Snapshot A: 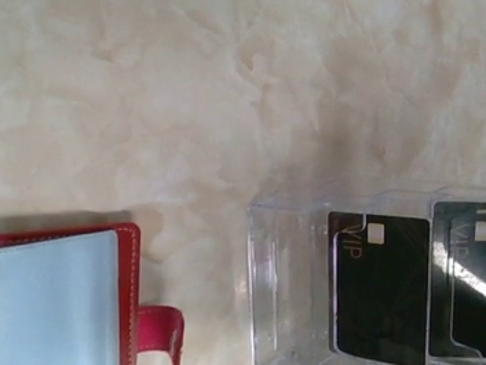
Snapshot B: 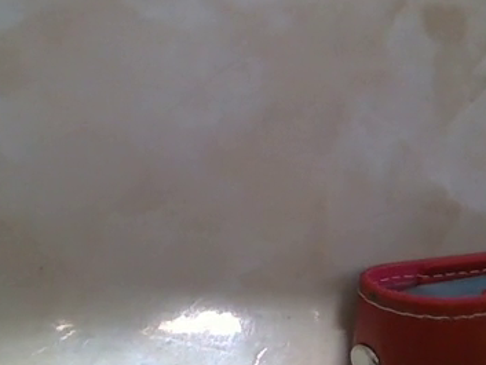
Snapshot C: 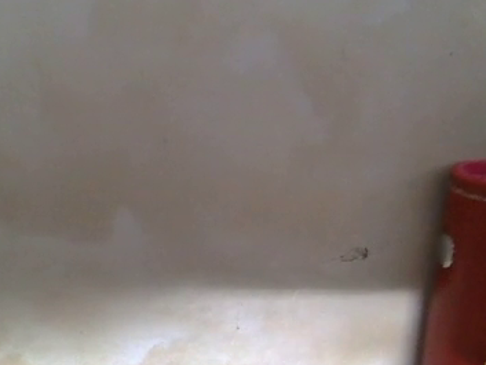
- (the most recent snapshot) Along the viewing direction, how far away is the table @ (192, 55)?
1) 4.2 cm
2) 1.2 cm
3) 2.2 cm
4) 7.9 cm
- 4
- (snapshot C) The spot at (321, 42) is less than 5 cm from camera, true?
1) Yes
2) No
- 2
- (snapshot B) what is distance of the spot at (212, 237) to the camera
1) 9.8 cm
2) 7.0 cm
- 1
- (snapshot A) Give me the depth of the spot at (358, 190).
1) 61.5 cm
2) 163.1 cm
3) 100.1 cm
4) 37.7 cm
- 4
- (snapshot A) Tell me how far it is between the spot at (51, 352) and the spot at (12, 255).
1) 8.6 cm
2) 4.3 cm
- 2
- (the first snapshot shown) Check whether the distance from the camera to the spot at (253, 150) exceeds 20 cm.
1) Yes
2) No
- 1
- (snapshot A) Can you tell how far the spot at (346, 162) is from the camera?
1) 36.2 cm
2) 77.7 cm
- 1
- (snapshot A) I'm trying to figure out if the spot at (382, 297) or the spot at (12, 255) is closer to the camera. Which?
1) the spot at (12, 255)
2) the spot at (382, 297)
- 1
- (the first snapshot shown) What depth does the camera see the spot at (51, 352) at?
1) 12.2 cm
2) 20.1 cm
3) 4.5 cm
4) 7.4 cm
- 2
